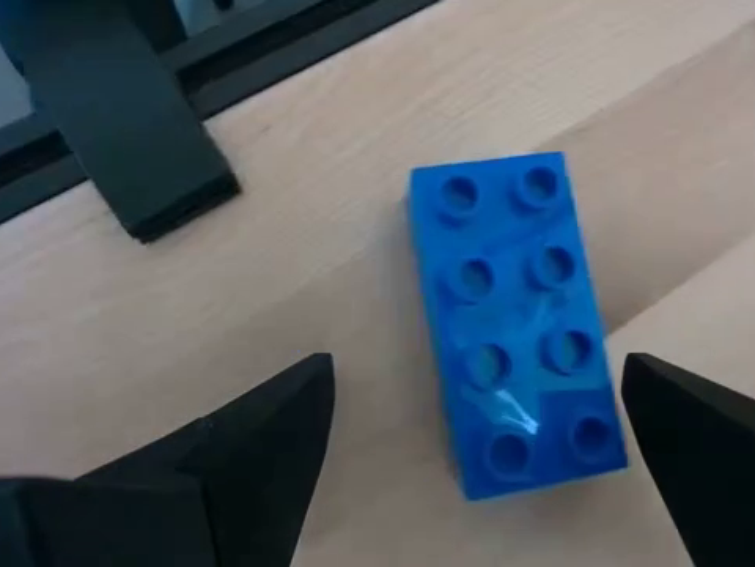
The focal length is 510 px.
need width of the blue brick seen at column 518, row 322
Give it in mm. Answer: 31 mm
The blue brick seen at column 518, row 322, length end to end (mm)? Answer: 58 mm
